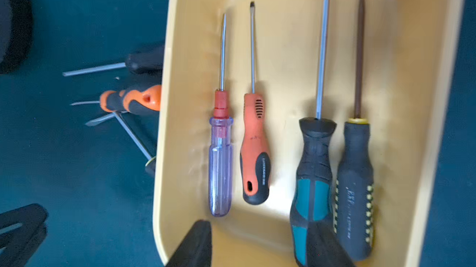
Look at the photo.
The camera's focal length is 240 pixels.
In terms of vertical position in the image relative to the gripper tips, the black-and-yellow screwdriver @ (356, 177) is further up.
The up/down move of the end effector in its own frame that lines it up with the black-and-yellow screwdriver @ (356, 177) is 1.5 inches down.
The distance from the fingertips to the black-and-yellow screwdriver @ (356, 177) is 4.4 inches.
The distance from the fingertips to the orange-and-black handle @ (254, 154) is 4.1 inches.
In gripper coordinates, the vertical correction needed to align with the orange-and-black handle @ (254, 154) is 1.5 inches down.
